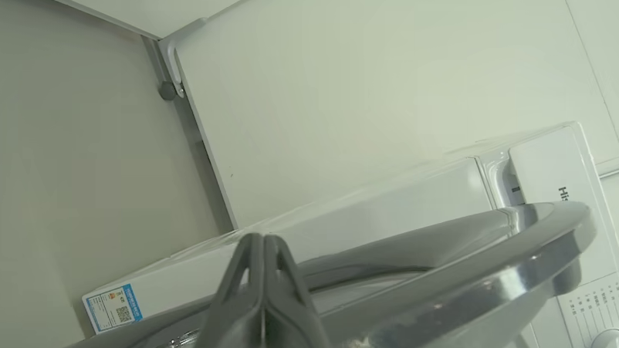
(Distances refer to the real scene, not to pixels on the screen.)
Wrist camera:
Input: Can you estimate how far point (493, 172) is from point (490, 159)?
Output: 1.4 centimetres
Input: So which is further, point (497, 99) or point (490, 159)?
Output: point (497, 99)
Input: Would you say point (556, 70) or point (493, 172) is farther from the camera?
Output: point (556, 70)
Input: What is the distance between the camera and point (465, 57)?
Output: 71.1 centimetres
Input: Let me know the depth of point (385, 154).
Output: 74.4 centimetres
